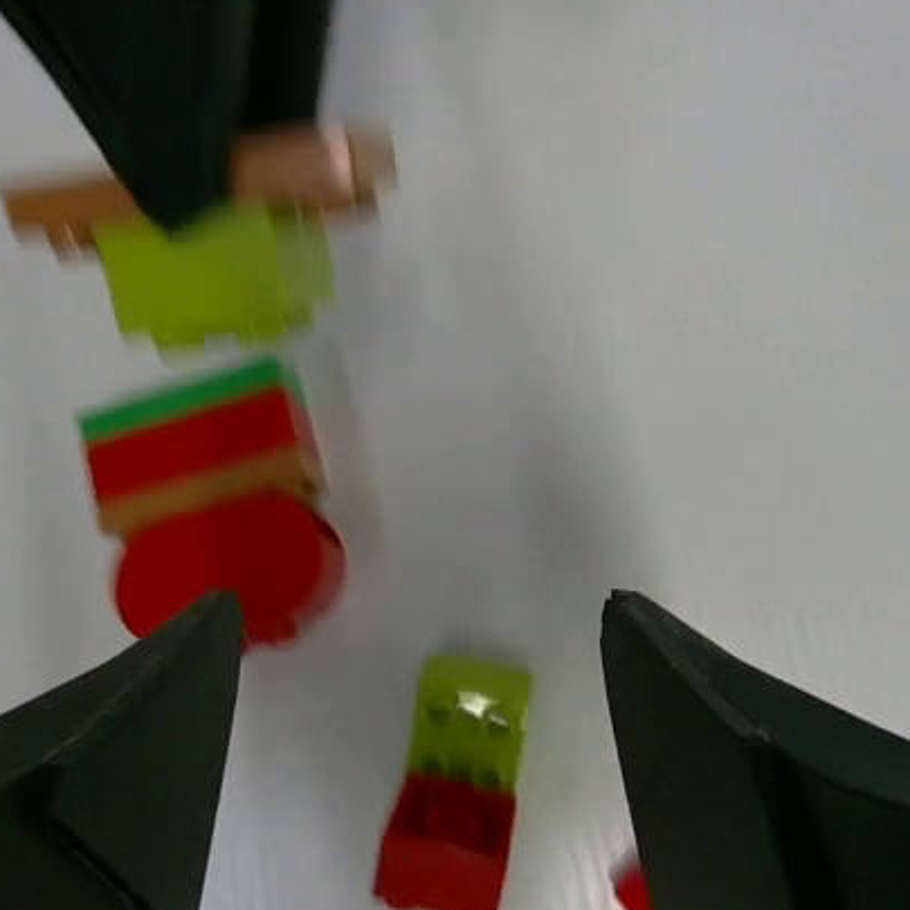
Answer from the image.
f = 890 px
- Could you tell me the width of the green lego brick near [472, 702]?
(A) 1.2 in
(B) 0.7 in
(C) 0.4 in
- A
